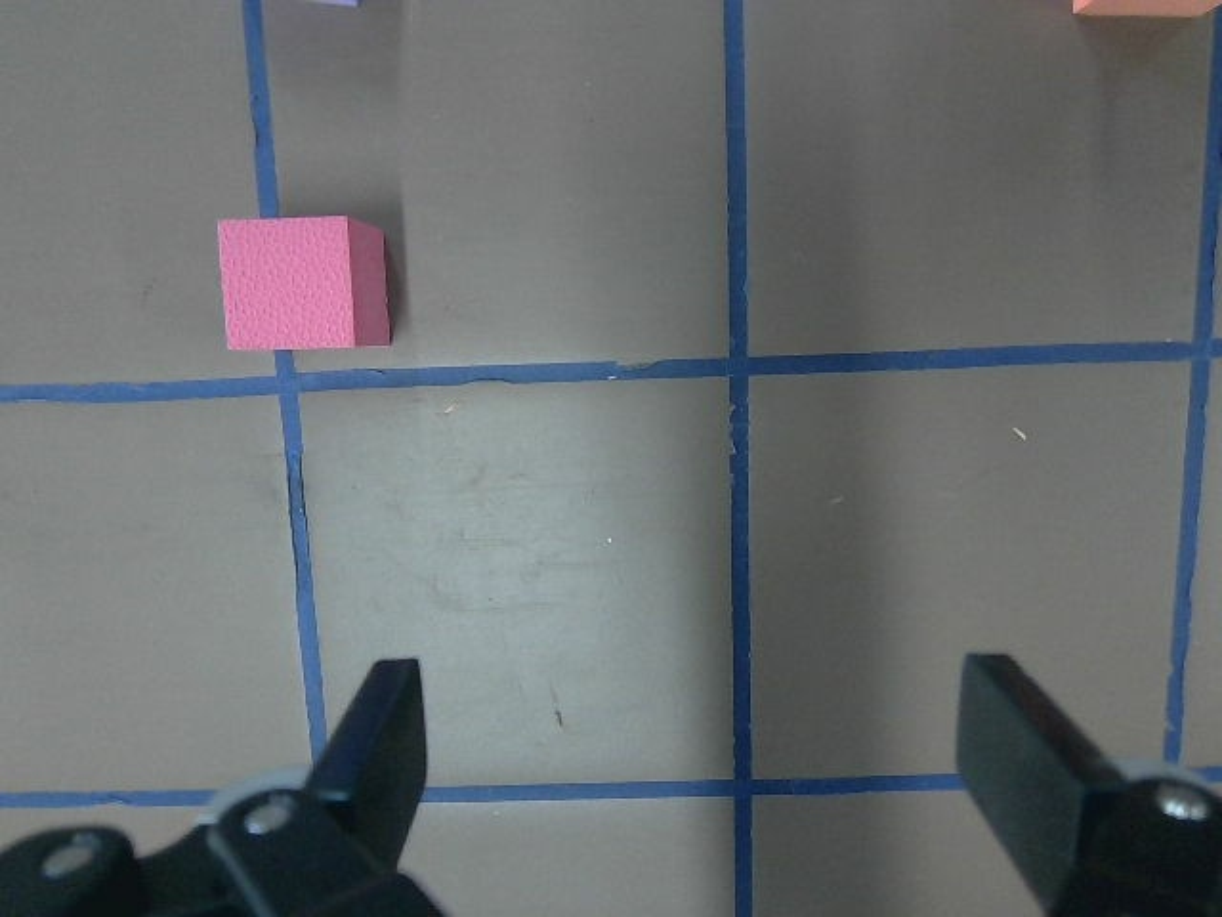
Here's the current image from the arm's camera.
From the image, the width of the pinkish-red block at pixel (302, 277) is estimated at 3.0 in.
